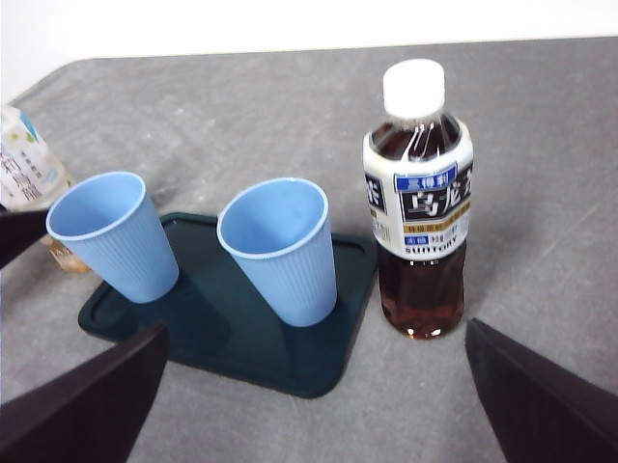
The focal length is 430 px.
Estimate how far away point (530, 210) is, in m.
0.405
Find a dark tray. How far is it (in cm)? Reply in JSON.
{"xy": [226, 332], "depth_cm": 37.6}
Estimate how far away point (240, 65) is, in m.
0.751
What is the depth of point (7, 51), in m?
0.914
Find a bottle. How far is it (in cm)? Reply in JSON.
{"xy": [417, 156], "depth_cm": 22.3}
